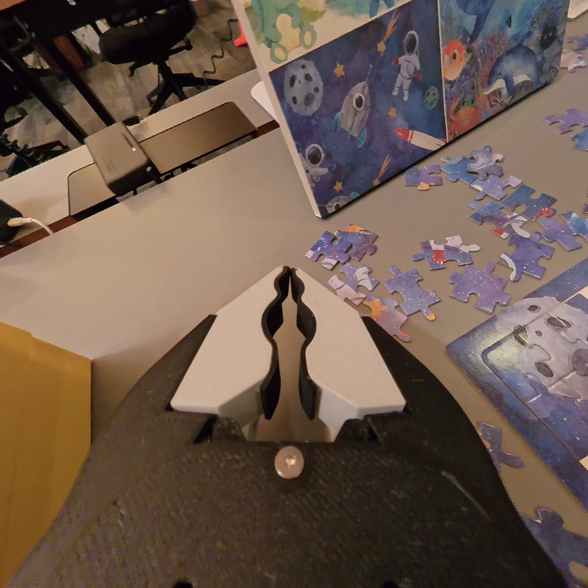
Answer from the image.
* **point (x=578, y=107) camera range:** 24.1 centimeters.
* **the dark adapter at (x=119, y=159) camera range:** 30.0 centimeters.
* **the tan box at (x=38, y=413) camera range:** 14.3 centimeters.
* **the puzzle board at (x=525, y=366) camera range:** 15.1 centimeters.
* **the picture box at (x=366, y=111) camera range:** 20.3 centimeters.
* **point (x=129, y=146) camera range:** 31.0 centimeters.
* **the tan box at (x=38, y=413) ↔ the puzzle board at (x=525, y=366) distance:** 29.1 centimeters.
